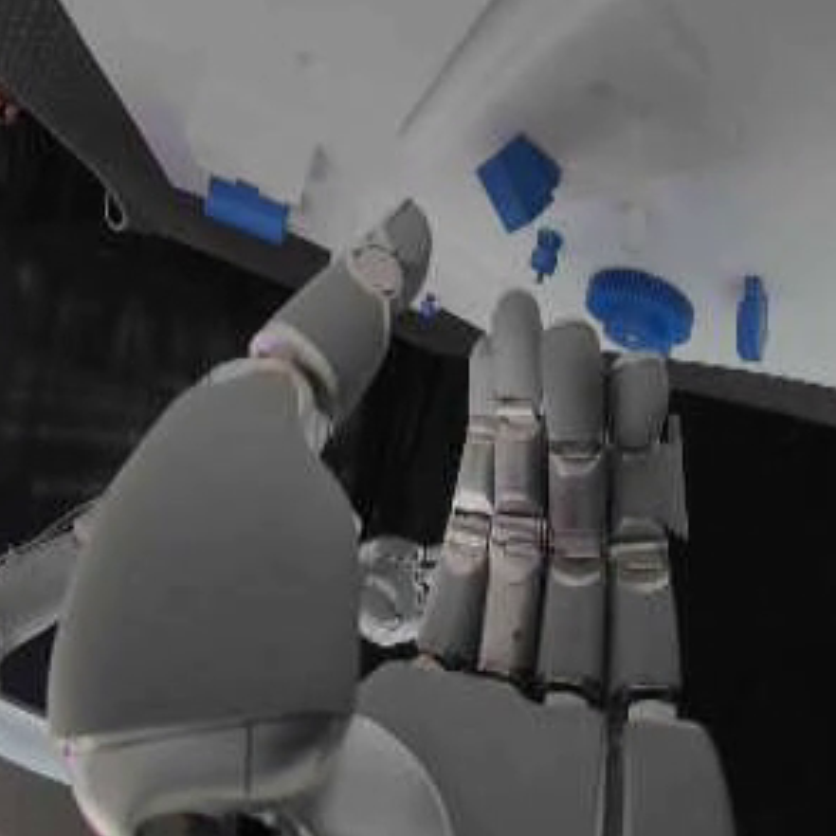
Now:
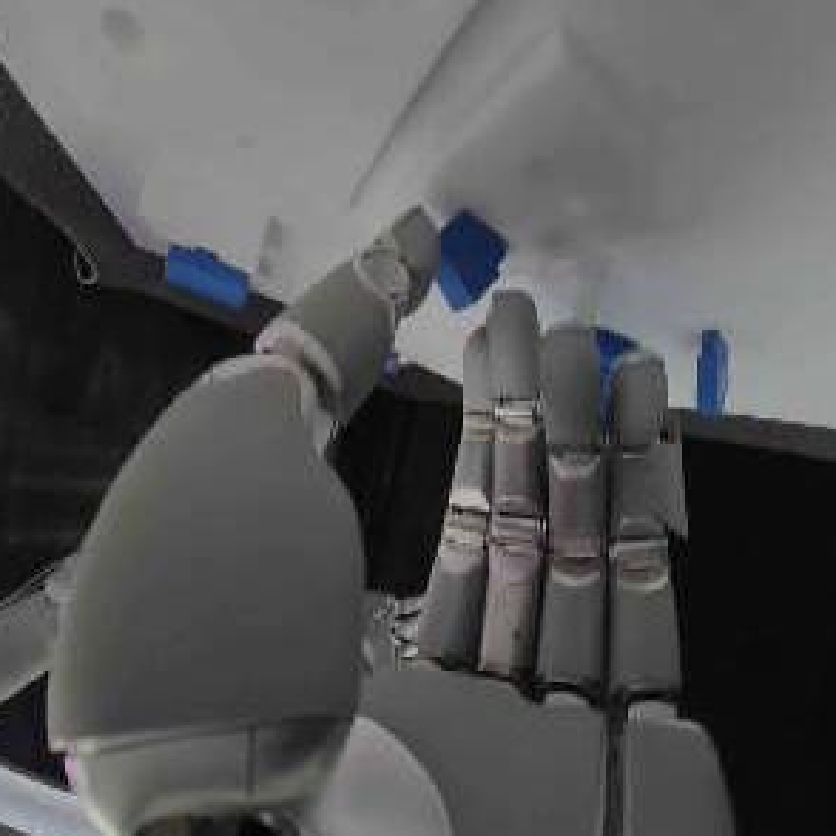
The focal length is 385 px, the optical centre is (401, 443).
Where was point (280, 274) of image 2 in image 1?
[319, 211]
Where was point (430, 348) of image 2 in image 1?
[459, 292]
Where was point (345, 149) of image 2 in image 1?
[408, 68]
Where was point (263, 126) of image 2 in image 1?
[325, 44]
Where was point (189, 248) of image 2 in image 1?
[229, 181]
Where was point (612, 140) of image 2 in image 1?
[670, 70]
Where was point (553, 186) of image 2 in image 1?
[610, 112]
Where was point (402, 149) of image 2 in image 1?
[463, 73]
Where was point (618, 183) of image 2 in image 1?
[673, 112]
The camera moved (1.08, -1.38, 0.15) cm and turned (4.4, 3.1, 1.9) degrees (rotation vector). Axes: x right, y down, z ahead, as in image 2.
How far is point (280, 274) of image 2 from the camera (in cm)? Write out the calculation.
Same point in image 1: (319, 211)
Lens distortion: too large to triangulate
Depth by eye ≈ 26.0 cm
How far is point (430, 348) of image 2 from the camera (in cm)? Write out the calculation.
Same point in image 1: (459, 292)
Lens distortion: too large to triangulate
Depth by eye ≈ 28.5 cm
